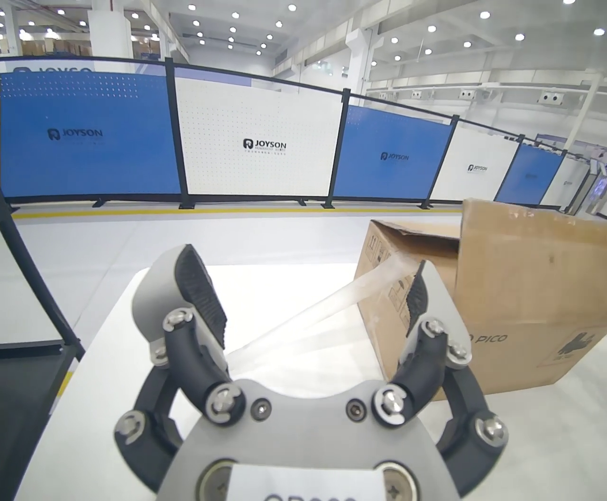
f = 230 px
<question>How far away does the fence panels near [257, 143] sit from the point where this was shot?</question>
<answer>207.8cm.</answer>
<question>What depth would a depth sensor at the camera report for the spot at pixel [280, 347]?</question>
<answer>35.4cm.</answer>
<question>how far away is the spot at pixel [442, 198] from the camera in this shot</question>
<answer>298.7cm.</answer>
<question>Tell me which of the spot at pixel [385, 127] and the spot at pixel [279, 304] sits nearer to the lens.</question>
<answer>The spot at pixel [279, 304].</answer>
